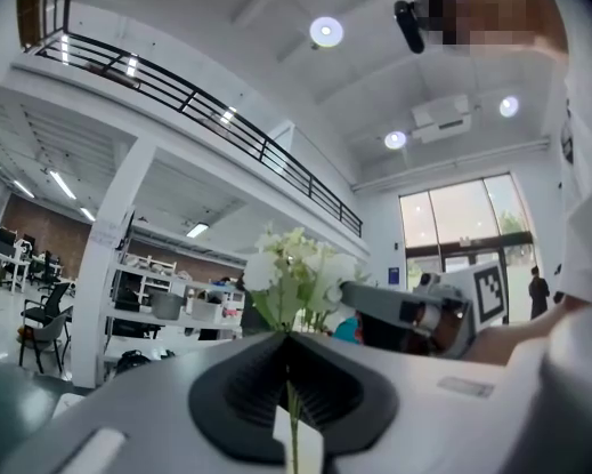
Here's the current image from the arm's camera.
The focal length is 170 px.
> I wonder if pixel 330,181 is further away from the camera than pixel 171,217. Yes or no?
Yes.
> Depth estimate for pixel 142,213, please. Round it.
Roughly 3.0 meters.
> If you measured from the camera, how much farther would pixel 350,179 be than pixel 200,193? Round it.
Roughly 2.6 meters.
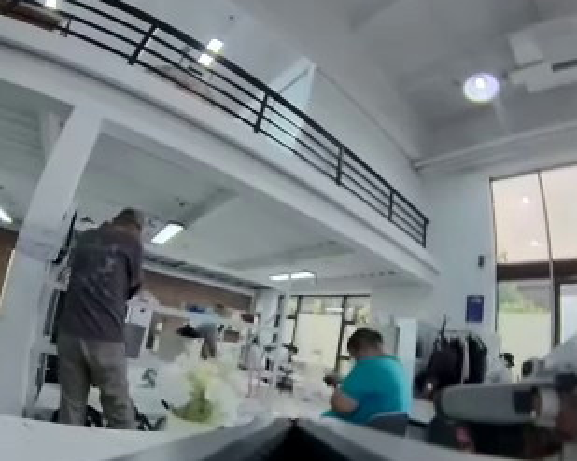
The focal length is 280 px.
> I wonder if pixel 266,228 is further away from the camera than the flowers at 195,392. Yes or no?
Yes.
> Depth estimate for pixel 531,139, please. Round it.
Roughly 3.8 meters.
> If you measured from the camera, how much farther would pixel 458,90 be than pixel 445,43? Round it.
Roughly 0.7 meters.
